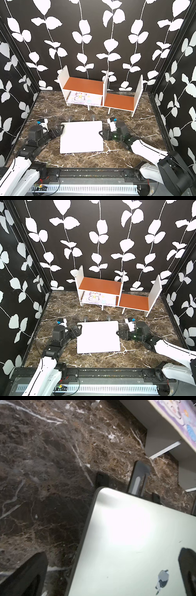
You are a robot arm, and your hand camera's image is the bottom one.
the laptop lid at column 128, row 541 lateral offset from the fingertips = Right 0.9 inches.
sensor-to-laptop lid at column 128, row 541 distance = 6.4 inches.
